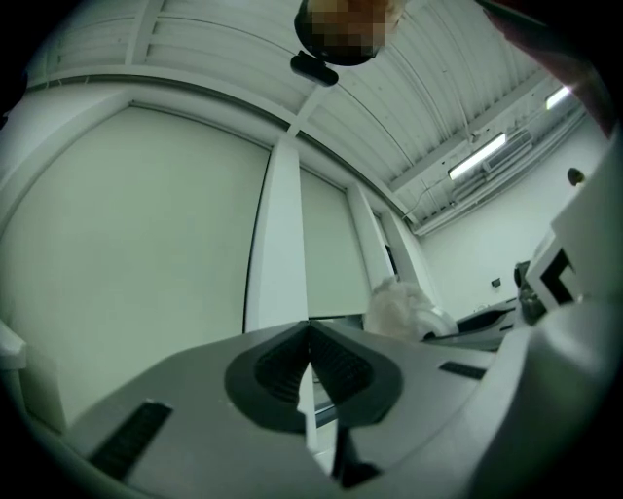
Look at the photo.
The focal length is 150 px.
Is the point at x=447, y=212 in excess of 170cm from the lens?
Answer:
Yes
